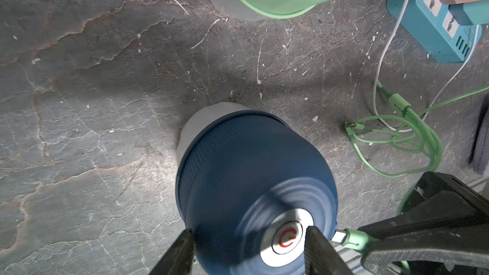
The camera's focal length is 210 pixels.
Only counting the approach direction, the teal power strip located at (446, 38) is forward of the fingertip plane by 20.9 cm.
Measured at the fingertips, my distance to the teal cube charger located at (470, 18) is 33.5 cm.
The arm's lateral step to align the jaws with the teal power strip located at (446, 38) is 24.1 cm right.
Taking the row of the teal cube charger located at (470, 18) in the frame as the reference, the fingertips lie below it.
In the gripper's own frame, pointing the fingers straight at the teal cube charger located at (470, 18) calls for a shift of 25.4 cm right and 8.2 cm up.
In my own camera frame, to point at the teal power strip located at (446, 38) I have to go up.
